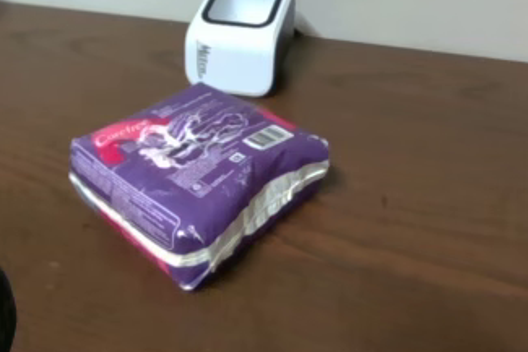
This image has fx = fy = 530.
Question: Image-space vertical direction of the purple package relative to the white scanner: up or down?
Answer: Down

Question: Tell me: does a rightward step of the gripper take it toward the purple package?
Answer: No

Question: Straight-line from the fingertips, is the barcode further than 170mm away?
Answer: Yes

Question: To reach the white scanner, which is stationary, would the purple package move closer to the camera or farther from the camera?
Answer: Farther

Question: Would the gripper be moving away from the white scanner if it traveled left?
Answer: No

